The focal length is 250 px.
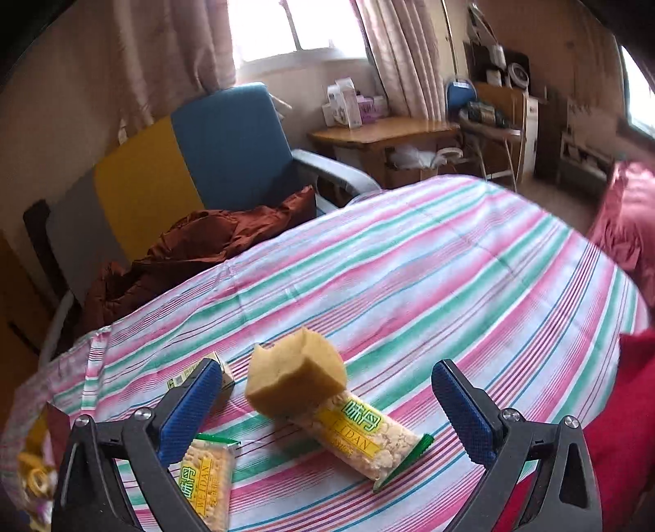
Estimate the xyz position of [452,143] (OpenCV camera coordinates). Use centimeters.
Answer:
(58.0, -65.1, 91.4)

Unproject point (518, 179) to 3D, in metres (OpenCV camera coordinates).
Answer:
(1.433, -0.794, 1.345)

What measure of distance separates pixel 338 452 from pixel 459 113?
1.783m

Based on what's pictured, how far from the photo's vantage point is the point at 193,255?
1.566 ft

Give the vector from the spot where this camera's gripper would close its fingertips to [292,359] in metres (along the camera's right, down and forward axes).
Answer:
(-0.025, 0.017, 0.047)

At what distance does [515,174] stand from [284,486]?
2.094 meters

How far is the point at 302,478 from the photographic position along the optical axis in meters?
0.163

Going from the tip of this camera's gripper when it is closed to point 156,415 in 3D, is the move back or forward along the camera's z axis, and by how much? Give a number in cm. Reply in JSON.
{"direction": "back", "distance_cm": 6.7}

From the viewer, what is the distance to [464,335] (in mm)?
227

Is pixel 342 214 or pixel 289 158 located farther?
pixel 289 158

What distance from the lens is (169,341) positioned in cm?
30.5

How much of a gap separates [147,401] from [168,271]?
298 mm

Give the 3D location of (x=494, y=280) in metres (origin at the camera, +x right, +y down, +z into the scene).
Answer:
(0.211, -0.007, 0.264)

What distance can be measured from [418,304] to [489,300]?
88 mm

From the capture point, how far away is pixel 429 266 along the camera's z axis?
30.8 centimetres

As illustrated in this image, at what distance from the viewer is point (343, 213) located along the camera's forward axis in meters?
0.444

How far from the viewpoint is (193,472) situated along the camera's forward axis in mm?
156

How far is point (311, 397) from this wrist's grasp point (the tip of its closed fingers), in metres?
0.074

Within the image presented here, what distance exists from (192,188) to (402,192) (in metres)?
0.701

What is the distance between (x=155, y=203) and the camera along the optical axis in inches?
28.01

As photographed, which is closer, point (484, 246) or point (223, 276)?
point (484, 246)

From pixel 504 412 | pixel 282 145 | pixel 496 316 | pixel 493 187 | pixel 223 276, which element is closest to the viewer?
pixel 504 412

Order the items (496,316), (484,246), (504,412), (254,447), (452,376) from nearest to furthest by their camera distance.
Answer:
(504,412)
(452,376)
(254,447)
(496,316)
(484,246)

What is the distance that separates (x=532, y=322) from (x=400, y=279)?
174 mm

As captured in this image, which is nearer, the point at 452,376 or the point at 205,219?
the point at 452,376

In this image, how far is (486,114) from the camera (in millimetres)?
980

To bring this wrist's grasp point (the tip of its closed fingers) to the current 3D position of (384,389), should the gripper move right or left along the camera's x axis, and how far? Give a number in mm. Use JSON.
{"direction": "right", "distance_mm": 52}
